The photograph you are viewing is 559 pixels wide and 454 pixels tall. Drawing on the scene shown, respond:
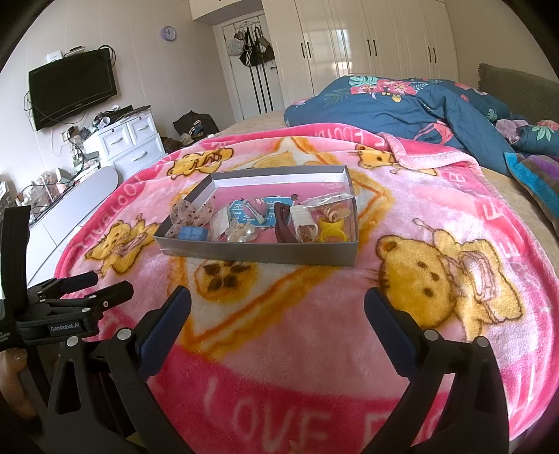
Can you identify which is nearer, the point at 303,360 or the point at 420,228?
the point at 303,360

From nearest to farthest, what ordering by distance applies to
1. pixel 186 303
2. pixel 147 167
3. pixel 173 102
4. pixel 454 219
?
pixel 186 303, pixel 454 219, pixel 147 167, pixel 173 102

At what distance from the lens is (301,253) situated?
0.26 meters

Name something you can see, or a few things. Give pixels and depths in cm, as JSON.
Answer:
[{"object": "sheer bow", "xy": [190, 212], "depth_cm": 35.8}, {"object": "shallow grey box", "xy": [258, 251], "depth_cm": 26.6}]

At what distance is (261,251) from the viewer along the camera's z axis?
26.3 centimetres

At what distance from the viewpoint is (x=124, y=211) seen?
482 millimetres

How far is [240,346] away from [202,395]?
68 millimetres

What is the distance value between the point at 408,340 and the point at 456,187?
44.7 cm

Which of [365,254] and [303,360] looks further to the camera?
[365,254]

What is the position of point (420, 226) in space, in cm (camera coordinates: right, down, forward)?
(21.5, -0.5, 27.4)

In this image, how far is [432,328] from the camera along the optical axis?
15.4cm

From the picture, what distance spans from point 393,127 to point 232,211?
0.51 m

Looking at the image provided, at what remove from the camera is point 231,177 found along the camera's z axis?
470mm

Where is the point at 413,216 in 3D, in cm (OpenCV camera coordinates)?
(21.9, -2.2, 29.6)

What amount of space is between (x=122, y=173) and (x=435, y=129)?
1.70 metres

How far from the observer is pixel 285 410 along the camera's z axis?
0.433ft

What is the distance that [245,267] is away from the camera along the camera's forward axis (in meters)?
0.28

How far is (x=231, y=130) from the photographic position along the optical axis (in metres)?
1.17
